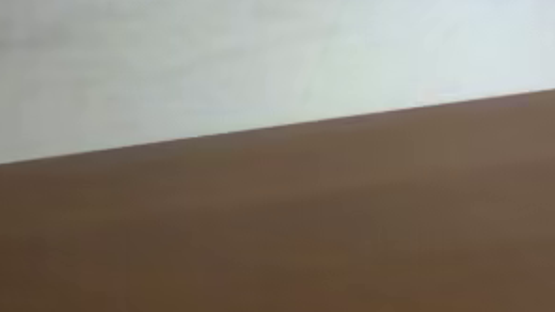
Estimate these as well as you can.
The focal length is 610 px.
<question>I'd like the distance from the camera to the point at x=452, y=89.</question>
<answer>That's 67.1 cm.</answer>
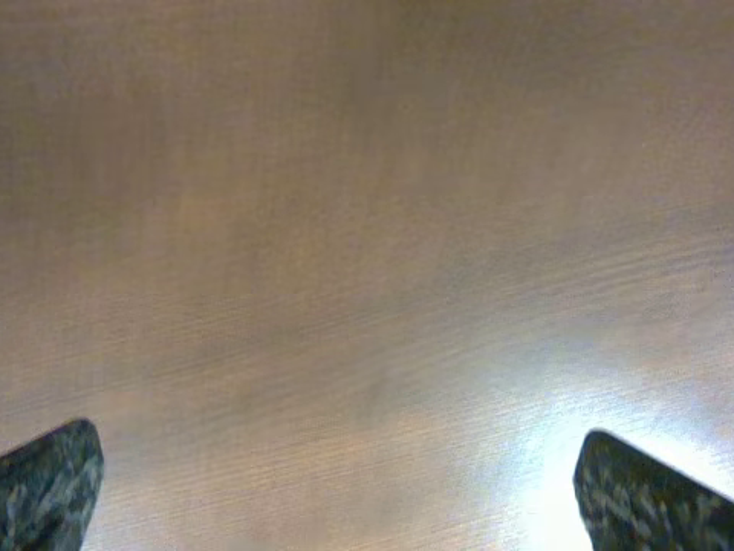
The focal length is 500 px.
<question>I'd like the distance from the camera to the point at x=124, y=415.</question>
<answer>That's 19.4 cm.</answer>
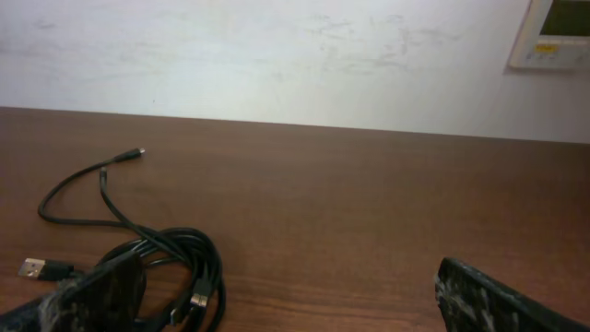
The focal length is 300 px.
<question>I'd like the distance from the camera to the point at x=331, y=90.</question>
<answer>That's 60.0 cm.</answer>
